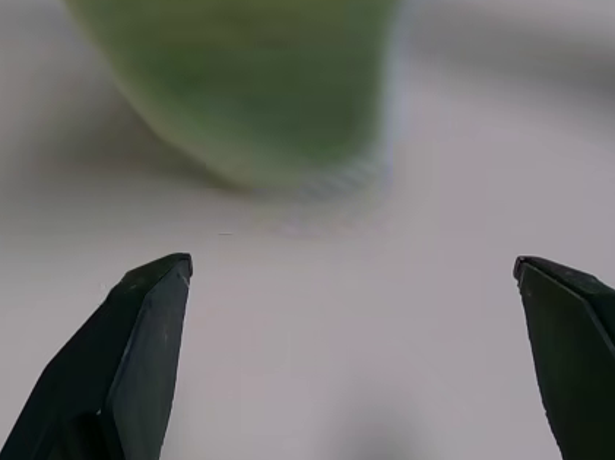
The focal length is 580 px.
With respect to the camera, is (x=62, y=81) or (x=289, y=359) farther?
(x=62, y=81)

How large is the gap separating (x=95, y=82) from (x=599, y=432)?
1.075ft

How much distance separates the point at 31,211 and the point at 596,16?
16.98 inches

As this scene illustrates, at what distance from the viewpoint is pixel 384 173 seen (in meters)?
0.287

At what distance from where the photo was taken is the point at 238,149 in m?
0.275

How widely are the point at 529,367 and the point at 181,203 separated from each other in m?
0.160

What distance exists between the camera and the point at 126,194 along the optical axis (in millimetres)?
265

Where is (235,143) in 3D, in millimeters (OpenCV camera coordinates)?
(-34, -41, 274)

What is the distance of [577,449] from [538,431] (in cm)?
11.3

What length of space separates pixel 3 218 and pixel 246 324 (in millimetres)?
126

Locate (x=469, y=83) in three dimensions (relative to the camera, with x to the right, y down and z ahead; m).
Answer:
(0.102, -0.092, 0.361)

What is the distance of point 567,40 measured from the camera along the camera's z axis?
0.416 metres

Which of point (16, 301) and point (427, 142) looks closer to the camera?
point (16, 301)

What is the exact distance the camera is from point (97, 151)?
0.950ft

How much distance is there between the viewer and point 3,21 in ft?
1.291

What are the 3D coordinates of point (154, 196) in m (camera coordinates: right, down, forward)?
(-0.071, -0.016, 0.264)

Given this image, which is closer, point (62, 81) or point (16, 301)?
point (16, 301)

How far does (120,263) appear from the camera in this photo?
23.4 cm

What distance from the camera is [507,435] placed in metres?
0.193

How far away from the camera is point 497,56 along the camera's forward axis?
38.9 cm

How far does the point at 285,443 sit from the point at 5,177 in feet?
0.622
